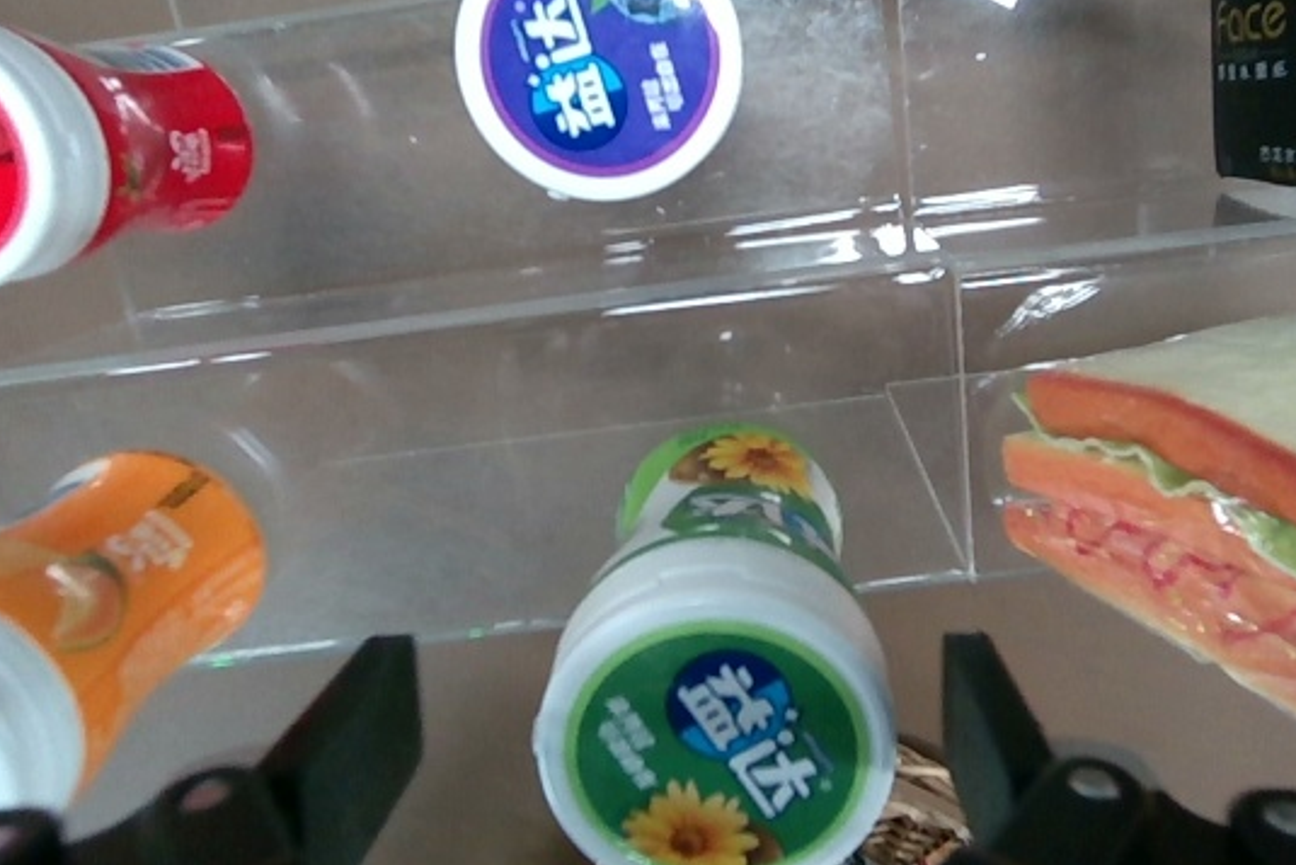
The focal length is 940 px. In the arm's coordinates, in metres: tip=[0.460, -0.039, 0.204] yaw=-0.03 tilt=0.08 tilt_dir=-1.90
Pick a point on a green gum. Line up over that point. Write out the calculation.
Green gum: pixel (718, 694)
Going straight down, the gripper lands at: (688, 646)
Error right in the image: about 0.006 m
Error up in the image: about 0.001 m
Image right, in the arm's axes = (cos(yaw), sin(yaw)) = (cos(-0.03), sin(-0.03)) = (1.000, -0.030)
Image up, in the arm's axes = (-sin(yaw), cos(yaw)) = (0.030, 1.000)
Move = error right * image right + error up * image up = 0.006 * (1.000, -0.030) + 0.001 * (0.030, 1.000) = (0.006, 0.001) m
Goal = tip + move = (0.460, -0.039) + (0.006, 0.001) = (0.466, -0.038) m
Length of the move = sqrt(0.006^2 + 0.001^2) = 0.006 m
Lined up before the move (within 0.02 m)? 0.006 < 0.02, so yes
